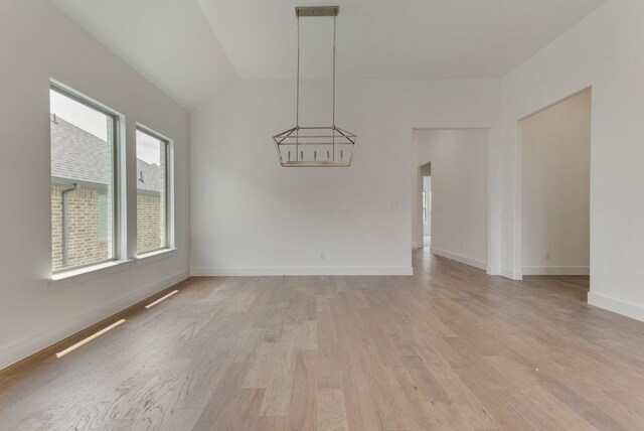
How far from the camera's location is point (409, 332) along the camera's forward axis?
254cm

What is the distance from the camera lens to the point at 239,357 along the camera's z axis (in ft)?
6.88

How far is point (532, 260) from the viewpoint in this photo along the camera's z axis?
4.97 m

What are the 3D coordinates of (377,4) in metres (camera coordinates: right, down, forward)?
(0.58, -2.20, 3.17)

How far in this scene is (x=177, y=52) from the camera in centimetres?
352

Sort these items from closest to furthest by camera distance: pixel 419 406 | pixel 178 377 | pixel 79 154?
pixel 419 406 < pixel 178 377 < pixel 79 154

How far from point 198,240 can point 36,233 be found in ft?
8.95

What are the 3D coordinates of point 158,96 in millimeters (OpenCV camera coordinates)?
(-2105, -1535, 3918)

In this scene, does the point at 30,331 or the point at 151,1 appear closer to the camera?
the point at 30,331

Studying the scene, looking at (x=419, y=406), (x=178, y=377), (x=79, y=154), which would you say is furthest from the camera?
(x=79, y=154)

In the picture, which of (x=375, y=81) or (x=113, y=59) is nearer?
(x=113, y=59)

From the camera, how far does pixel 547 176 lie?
492 centimetres

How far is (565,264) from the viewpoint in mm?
4969

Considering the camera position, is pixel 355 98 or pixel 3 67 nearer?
pixel 3 67

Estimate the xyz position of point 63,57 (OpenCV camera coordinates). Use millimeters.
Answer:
(-2057, -1255, 2426)

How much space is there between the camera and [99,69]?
281cm

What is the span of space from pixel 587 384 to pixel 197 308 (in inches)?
126

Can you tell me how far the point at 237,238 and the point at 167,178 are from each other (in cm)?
136

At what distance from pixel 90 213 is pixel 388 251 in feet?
12.9

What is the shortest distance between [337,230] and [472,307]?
231 cm

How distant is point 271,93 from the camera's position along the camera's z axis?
493cm

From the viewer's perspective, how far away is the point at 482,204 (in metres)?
5.52

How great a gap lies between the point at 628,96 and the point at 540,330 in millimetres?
2410
